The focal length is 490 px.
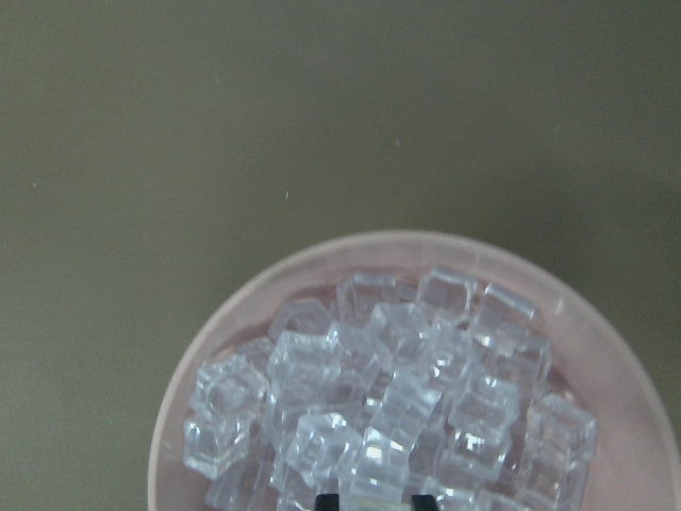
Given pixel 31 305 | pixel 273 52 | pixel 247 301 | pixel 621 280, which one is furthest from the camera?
pixel 31 305

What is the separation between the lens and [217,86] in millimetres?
294

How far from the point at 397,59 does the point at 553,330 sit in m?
0.168

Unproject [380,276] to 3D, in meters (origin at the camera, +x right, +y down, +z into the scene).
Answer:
(0.018, 0.008, 0.231)

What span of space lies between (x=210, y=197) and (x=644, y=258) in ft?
0.801

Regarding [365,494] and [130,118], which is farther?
[130,118]

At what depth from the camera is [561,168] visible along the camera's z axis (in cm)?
26.8

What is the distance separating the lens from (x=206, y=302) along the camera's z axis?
29.5 centimetres

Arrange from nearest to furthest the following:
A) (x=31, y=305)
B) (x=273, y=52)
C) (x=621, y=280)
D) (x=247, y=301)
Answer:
(x=247, y=301) → (x=621, y=280) → (x=273, y=52) → (x=31, y=305)

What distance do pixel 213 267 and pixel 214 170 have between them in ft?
0.189

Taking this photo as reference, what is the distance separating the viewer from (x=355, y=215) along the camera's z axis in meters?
0.283

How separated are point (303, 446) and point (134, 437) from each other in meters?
0.140

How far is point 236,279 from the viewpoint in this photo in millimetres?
293

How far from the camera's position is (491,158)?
273 millimetres

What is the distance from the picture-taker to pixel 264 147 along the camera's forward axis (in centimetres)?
29.0

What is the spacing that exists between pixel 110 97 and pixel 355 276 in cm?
19.7

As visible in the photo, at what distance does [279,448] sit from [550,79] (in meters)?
0.236

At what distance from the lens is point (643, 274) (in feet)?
0.863

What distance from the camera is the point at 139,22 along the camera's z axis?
301 millimetres

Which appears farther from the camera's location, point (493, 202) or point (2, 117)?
point (2, 117)

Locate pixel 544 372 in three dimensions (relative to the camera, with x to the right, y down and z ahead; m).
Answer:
(0.093, 0.052, 0.227)

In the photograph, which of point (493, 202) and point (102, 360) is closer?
point (493, 202)

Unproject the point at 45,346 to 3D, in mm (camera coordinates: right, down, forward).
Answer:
(-185, 55, 309)
